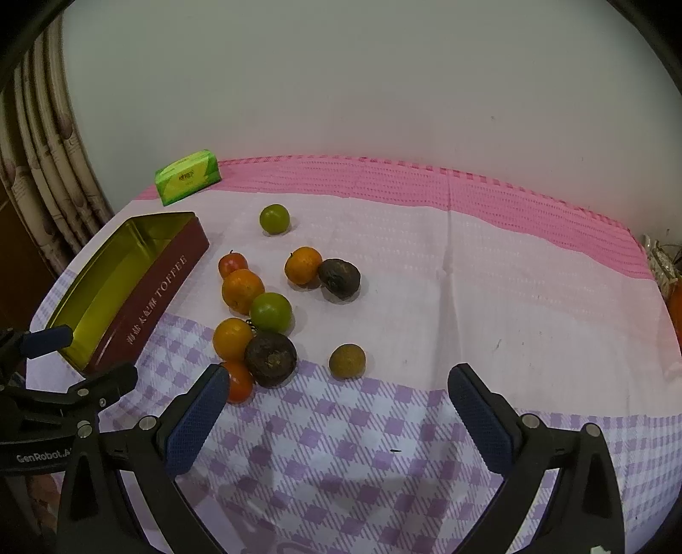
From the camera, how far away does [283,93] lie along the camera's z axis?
1.265 feet

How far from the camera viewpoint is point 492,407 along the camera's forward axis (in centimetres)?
7.0

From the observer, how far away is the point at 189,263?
0.275m

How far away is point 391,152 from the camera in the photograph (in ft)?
1.392

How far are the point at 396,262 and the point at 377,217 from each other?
86 millimetres

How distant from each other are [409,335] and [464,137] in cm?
36.8

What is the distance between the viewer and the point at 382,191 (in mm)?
364

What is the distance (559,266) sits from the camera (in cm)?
24.6

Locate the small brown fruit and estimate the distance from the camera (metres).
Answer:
[348, 362], 0.177 metres

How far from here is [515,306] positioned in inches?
8.47

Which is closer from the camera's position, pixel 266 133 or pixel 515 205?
pixel 515 205

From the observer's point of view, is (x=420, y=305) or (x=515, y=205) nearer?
(x=420, y=305)

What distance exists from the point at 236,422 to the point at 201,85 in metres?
0.634

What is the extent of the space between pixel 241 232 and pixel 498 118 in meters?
0.442

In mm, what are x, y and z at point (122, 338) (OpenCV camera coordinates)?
(-206, 47, 184)

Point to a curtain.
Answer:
(46, 170)

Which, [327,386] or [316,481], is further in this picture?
[327,386]

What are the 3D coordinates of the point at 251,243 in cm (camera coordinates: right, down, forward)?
(-10.7, -5.6, 30.2)

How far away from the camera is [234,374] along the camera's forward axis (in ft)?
0.552
